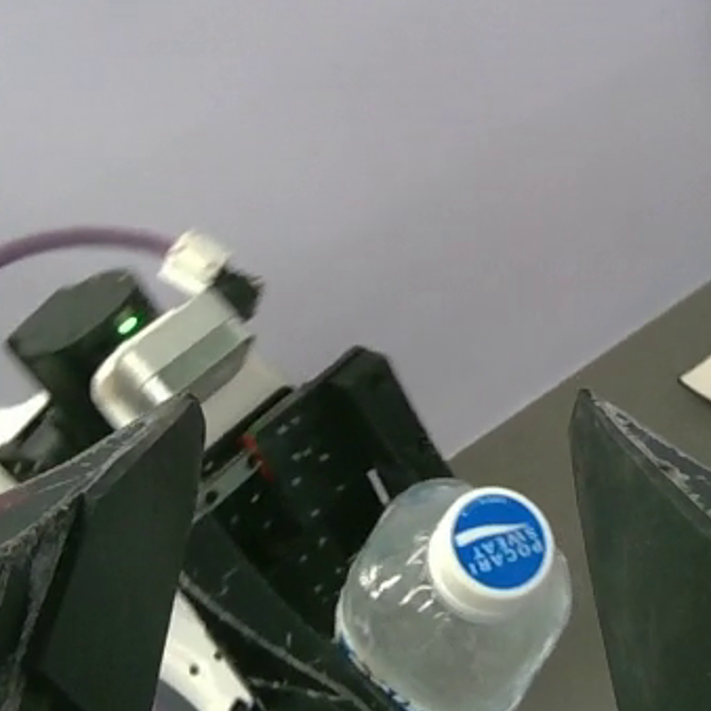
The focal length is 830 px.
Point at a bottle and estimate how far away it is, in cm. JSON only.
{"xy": [457, 596], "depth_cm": 21.4}
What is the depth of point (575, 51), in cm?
86.4
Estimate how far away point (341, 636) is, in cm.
26.7
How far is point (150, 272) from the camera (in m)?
0.777
